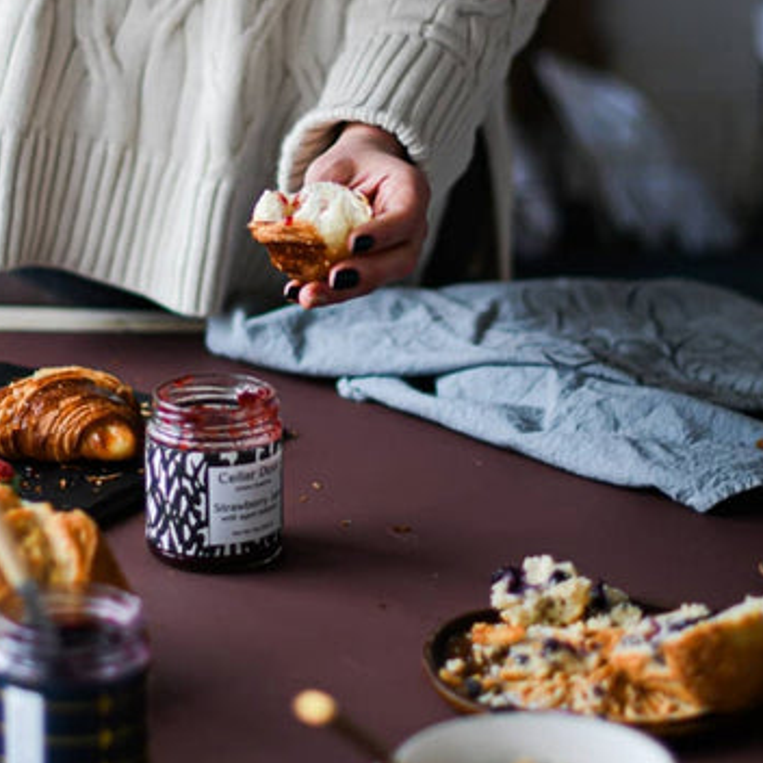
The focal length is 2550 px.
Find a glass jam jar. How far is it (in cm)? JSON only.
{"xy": [68, 705], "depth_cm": 107.7}
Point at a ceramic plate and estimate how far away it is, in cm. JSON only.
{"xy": [475, 707], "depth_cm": 116.5}
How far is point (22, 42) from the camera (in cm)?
179.8
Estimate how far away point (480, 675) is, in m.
1.209
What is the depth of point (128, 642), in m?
1.099
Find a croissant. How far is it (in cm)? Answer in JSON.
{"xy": [55, 417], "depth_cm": 149.4}
